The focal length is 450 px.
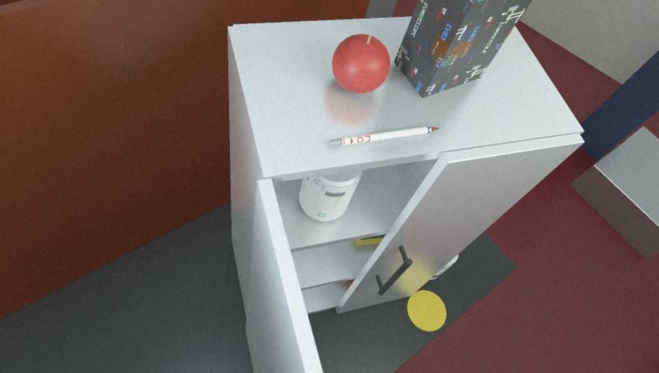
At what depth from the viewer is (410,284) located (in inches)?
38.52

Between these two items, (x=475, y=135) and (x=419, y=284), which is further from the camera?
(x=419, y=284)

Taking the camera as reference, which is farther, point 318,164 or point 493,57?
point 493,57

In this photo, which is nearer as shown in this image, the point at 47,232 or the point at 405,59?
the point at 405,59

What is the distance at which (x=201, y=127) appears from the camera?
117.5 centimetres

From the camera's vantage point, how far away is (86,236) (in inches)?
48.75

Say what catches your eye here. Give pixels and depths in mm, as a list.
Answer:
- coaster (426, 311): 1074 mm
- pen (381, 136): 484 mm

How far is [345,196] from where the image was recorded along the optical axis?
1.989 feet

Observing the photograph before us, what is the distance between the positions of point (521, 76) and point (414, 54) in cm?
16.9

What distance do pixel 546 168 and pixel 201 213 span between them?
3.987 ft

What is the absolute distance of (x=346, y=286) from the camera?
1.059 meters

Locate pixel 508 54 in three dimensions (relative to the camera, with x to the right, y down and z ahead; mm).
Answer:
(242, -178, 604)

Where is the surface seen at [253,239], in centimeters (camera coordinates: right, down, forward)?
(-9.3, 6.5, 54.8)

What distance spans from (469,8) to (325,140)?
0.189m

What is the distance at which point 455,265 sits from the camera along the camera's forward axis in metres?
1.155

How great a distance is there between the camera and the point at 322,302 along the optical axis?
102.9 centimetres

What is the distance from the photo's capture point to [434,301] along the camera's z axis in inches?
42.92

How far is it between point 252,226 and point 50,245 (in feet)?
2.771
